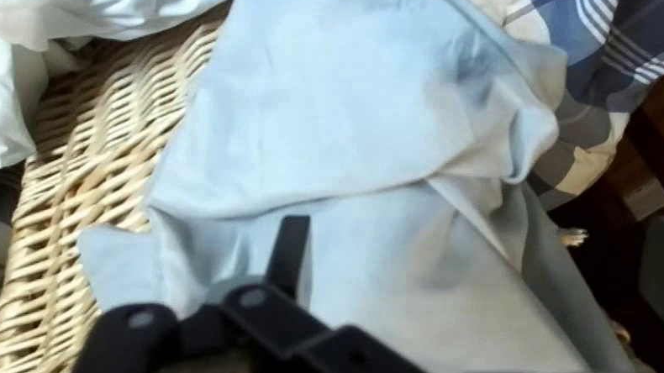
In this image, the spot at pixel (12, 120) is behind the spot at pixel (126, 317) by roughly 14 in.
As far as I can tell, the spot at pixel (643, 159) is 34 in from the camera.
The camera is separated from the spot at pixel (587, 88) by 27 in.
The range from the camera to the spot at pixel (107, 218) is 17 in.
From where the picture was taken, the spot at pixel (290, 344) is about 4 in away.
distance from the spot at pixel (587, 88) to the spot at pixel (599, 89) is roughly 2 in
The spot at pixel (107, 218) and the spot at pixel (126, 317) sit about 13 in from each other.
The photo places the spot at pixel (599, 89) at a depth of 29 in.
